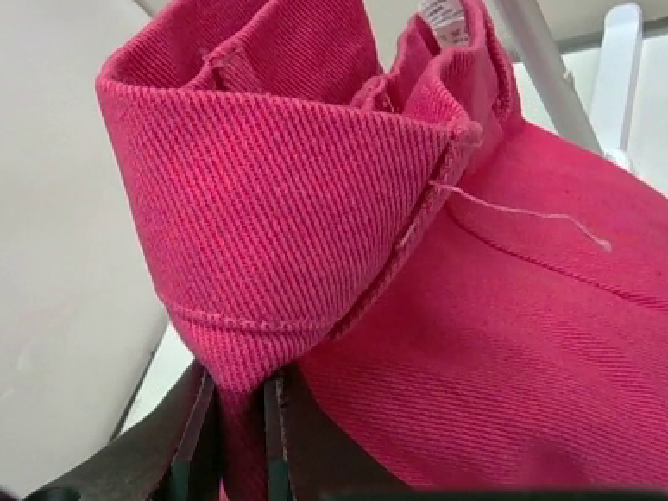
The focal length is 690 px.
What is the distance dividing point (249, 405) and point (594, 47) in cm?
66.1

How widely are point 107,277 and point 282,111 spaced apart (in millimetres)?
745

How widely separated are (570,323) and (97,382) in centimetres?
70.3

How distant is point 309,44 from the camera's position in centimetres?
17.3

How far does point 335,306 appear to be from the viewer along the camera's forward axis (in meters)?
0.131

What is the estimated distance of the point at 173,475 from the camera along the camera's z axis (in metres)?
0.080

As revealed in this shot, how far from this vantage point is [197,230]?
0.118m

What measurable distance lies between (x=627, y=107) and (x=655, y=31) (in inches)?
4.01

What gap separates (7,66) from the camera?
2.336 feet

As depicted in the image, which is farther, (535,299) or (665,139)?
(665,139)

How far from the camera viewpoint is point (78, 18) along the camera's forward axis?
769mm

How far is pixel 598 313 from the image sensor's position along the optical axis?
8.76 inches

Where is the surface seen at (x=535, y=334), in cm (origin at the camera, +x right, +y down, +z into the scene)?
(6.0, 2.5, 20.8)

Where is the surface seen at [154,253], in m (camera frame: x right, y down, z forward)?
(-0.033, 0.000, 0.125)

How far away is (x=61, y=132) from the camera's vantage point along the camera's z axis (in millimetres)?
759

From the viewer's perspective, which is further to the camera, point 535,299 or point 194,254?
point 535,299

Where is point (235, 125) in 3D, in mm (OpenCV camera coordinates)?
(-16, -21, 113)

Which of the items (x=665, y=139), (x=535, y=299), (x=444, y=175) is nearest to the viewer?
(x=444, y=175)

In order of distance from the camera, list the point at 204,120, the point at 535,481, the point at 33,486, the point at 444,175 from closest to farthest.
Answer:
the point at 204,120
the point at 444,175
the point at 535,481
the point at 33,486

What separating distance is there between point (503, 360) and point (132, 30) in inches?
29.60

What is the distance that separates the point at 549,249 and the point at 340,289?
0.436ft

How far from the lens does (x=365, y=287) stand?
0.138 metres

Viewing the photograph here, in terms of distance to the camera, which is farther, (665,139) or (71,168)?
(71,168)
